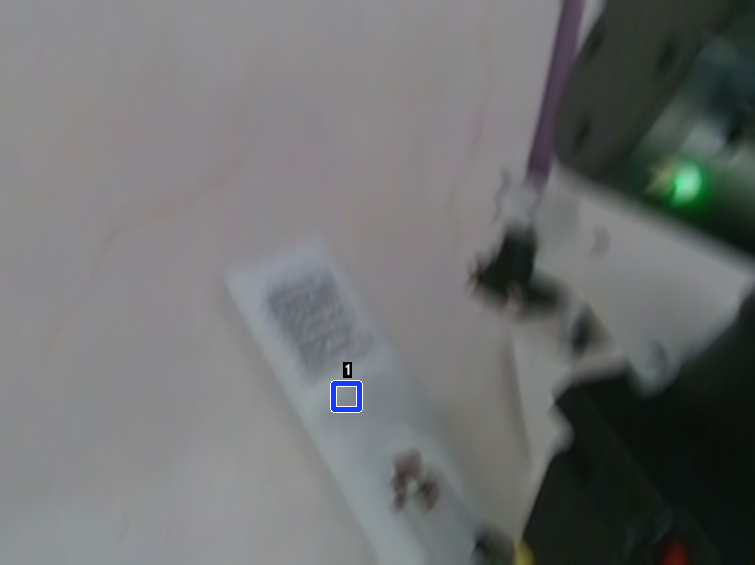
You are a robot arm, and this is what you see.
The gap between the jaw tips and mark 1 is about 26.8 cm.
